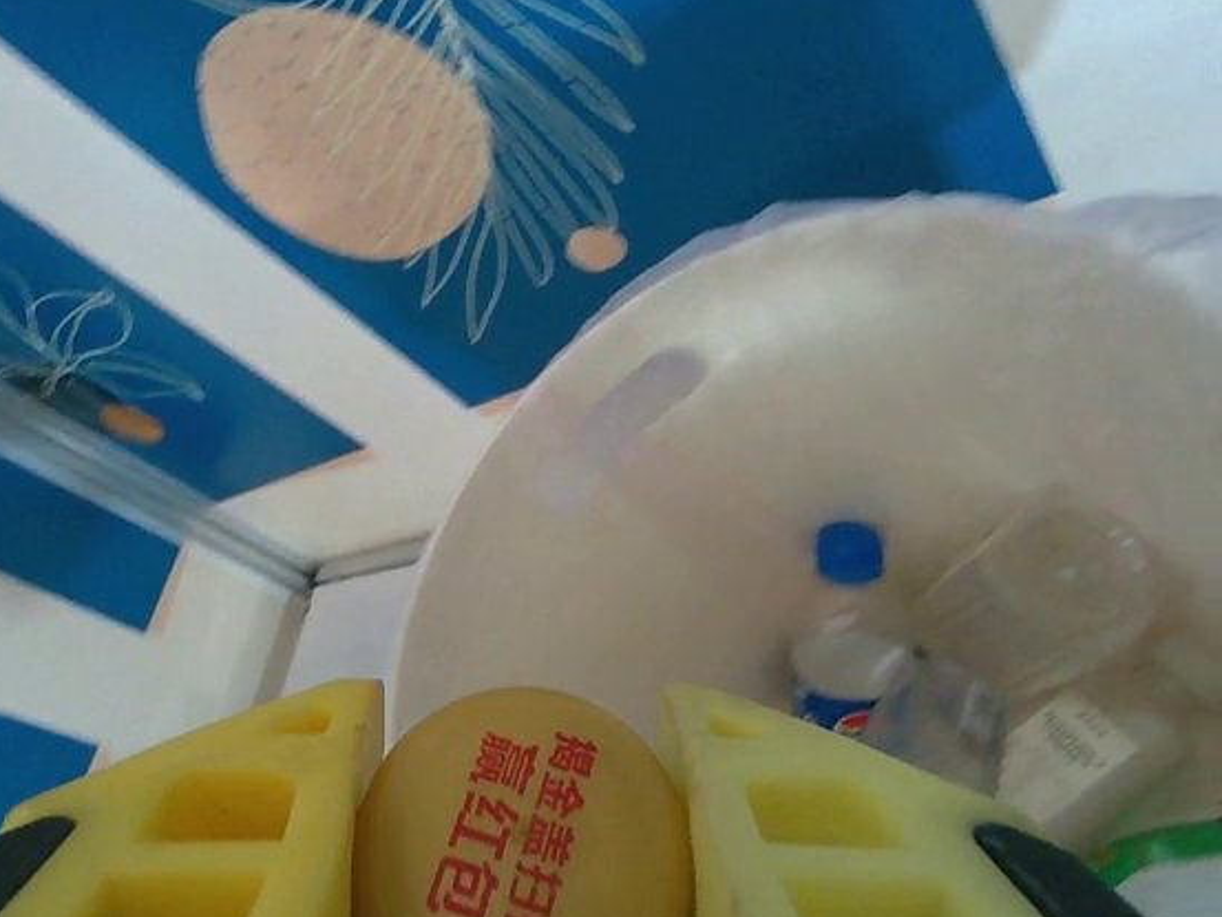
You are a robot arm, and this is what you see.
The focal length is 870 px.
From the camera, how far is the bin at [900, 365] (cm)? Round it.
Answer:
Somewhere near 32 cm.
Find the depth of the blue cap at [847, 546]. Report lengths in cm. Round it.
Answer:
The depth is 40 cm.
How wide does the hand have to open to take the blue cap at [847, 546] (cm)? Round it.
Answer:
Just about 3 cm.
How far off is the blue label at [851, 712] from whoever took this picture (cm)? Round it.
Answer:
Depth: 40 cm.
